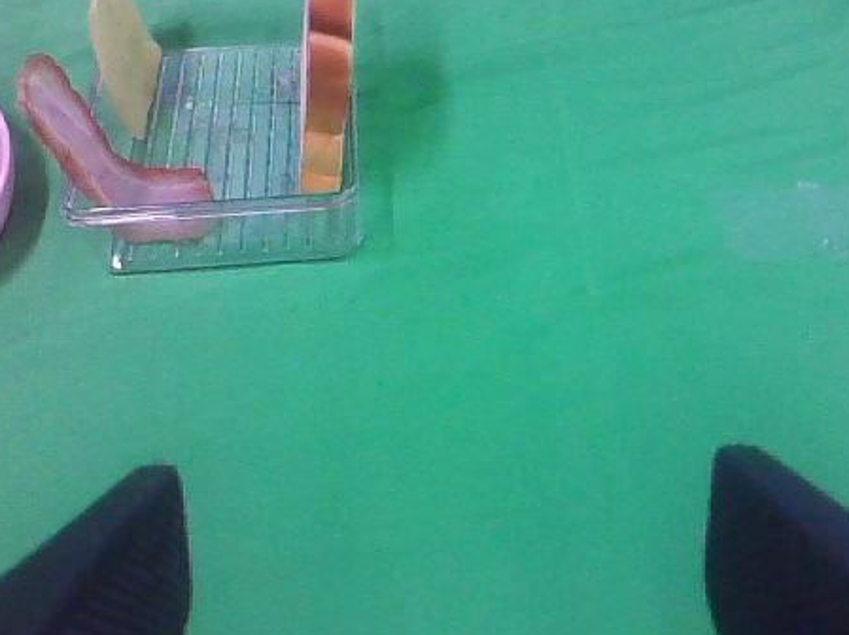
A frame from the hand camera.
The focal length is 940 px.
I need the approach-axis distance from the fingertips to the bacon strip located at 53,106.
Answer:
Estimated 0.322 meters.
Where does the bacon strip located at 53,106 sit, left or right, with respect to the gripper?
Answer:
Going by the photo, left.
